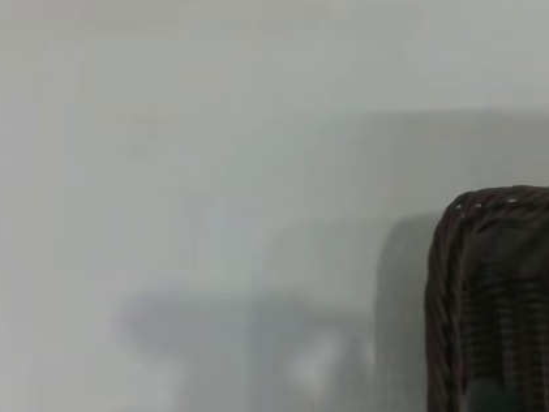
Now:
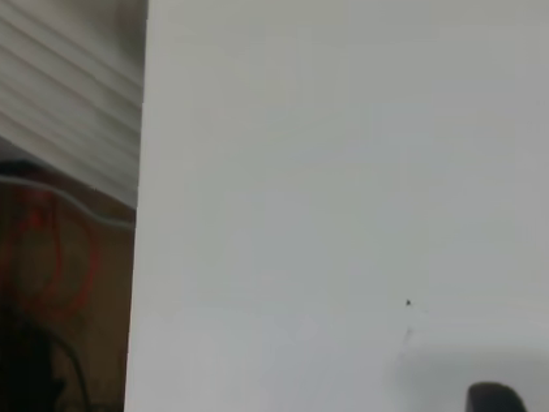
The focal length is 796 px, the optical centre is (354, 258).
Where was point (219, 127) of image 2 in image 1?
out of view
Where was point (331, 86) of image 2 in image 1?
out of view
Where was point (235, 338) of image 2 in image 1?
out of view
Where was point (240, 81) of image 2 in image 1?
out of view
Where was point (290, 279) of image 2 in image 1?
out of view
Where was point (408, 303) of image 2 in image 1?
out of view
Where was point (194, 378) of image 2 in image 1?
out of view
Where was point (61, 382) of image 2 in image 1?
out of view
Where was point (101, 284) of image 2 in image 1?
out of view
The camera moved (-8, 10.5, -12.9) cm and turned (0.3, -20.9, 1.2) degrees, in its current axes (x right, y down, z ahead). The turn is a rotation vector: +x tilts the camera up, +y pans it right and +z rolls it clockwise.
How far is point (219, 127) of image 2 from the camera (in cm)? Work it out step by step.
Same point in image 1: out of view, so can't triangulate
Estimated depth ≈ 51.7 cm
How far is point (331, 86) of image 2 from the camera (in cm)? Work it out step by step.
Same point in image 1: out of view, so can't triangulate
Estimated depth ≈ 49.7 cm
